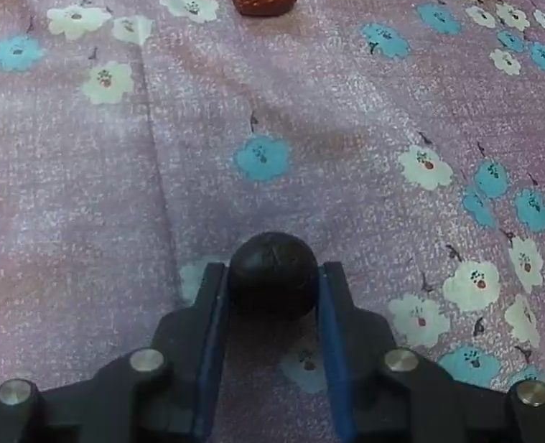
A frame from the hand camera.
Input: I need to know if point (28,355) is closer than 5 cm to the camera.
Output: no
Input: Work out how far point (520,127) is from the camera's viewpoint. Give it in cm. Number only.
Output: 18.7
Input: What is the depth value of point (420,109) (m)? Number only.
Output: 0.175
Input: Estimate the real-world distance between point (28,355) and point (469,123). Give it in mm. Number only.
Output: 193
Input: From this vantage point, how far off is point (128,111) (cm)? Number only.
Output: 14.5
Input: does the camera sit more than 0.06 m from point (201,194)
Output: yes
